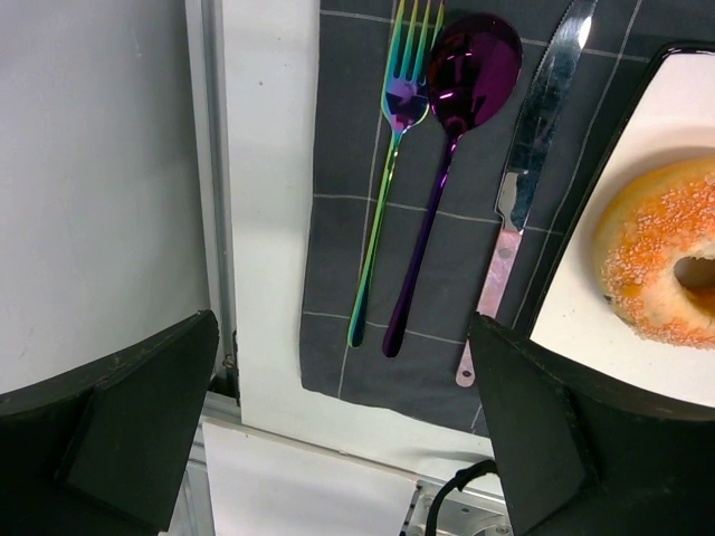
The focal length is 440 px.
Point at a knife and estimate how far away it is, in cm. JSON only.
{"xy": [552, 80], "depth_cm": 19.5}
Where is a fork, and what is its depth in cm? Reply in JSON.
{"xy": [406, 105], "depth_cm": 21.4}
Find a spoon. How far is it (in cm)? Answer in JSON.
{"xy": [475, 60], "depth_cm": 17.6}
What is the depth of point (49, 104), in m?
0.246
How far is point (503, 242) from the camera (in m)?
0.237
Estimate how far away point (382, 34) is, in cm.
19.9
